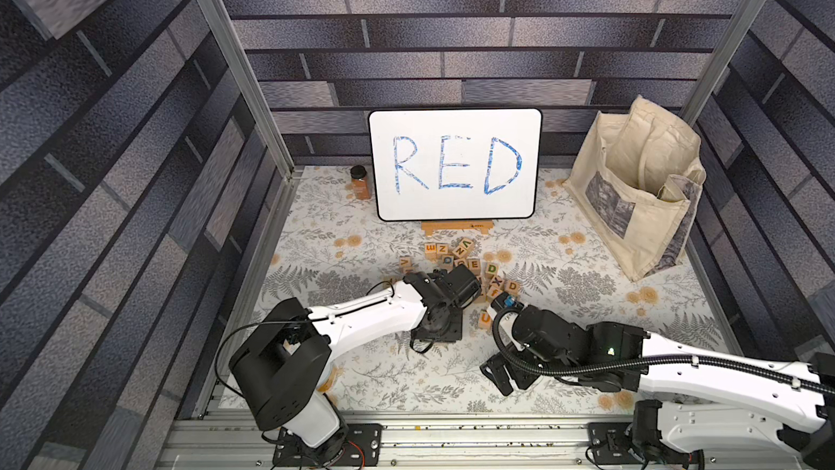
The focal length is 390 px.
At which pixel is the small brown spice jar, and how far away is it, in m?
(360, 183), 1.100 m
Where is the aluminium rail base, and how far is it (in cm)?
(753, 469), 76.4 cm
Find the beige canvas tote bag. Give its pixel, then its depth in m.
(636, 174), 1.055 m
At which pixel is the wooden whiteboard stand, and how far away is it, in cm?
(429, 226), 104.7 cm
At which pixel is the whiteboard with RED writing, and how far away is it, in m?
(429, 164), 0.979 m
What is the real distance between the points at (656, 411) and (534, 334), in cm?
30.6
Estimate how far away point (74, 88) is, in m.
0.559
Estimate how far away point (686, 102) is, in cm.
107.8
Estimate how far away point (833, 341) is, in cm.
69.4
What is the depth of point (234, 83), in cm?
99.6
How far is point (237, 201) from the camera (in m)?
1.009
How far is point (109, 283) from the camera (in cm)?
62.5
